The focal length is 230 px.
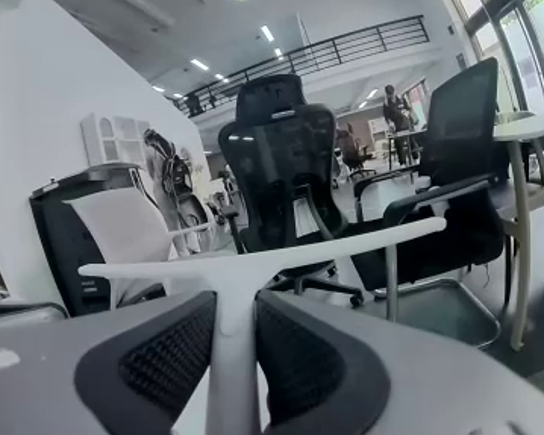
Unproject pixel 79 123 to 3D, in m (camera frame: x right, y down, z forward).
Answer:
(-2.156, -1.002, 1.875)

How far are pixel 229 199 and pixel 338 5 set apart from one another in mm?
5238

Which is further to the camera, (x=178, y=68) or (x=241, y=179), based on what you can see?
(x=178, y=68)

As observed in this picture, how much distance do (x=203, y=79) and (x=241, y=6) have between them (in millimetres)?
2424

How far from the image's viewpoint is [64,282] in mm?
1006

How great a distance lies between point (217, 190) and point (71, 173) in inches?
106.45

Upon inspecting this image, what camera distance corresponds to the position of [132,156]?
2.437 m

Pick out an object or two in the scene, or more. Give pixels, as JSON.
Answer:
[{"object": "handle", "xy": [229, 366]}, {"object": "blade", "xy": [272, 256]}]

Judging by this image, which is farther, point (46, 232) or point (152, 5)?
point (152, 5)

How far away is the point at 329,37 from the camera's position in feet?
14.632

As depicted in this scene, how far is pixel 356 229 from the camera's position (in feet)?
3.278

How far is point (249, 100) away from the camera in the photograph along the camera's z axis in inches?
31.62

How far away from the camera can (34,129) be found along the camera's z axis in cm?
133.9

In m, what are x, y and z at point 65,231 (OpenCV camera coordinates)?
(-1.087, 0.116, 0.940)

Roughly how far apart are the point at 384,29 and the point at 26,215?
660.4 cm

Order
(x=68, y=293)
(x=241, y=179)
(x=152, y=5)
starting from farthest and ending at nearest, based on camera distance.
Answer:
(x=152, y=5), (x=68, y=293), (x=241, y=179)

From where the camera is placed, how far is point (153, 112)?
319.6cm

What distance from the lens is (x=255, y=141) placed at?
0.844 metres
